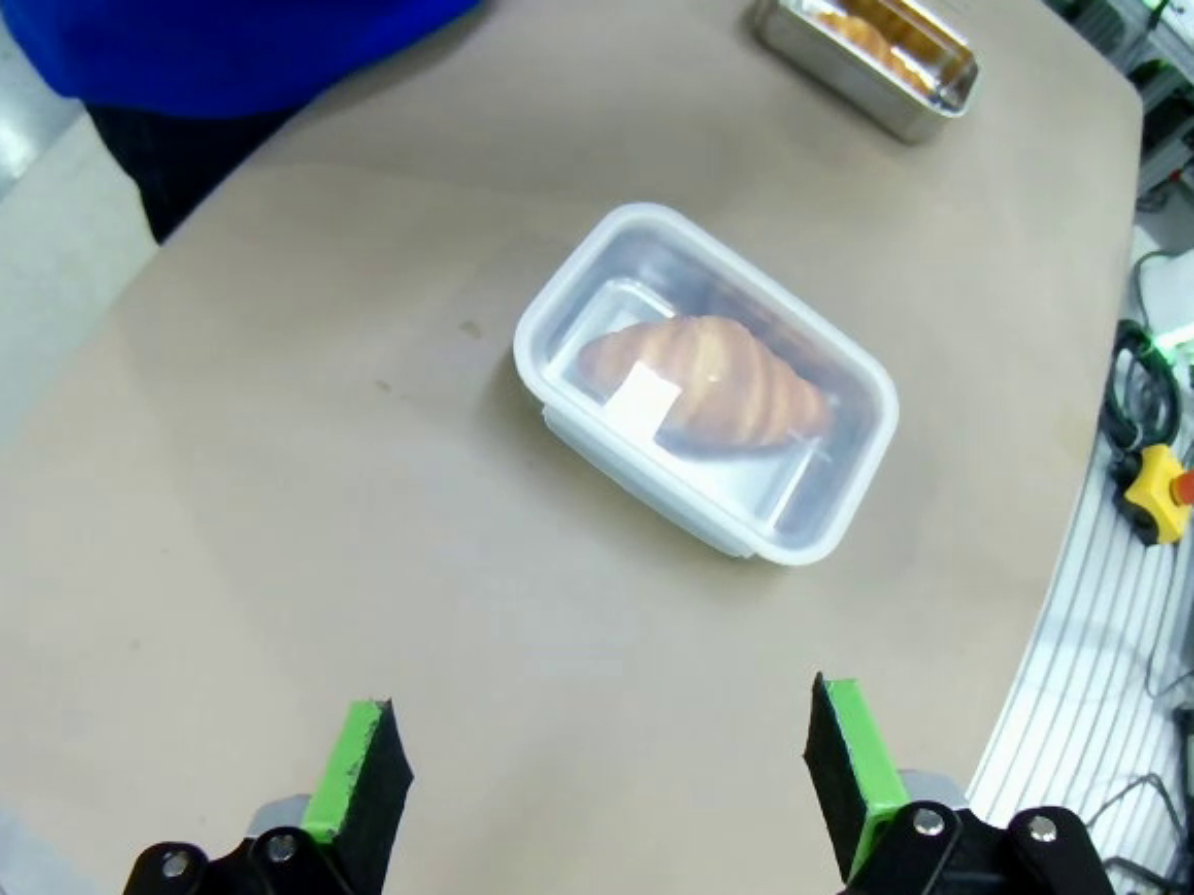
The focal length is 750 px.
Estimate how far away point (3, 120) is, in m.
1.26
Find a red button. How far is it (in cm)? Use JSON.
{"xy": [1192, 487], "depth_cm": 58.2}
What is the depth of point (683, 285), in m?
0.40
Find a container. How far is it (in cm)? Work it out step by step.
Location: (698, 384)
Endpoints: (555, 275), (857, 504)
Span in the image = sqrt((857 - 555)^2 + (504 - 275)^2) = 379 px
Physical span ≈ 19.4 cm
Depth = focal length * physical span / span in the image = 750 * 19.4 / 379 = 38.4 cm
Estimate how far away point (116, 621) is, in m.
0.33
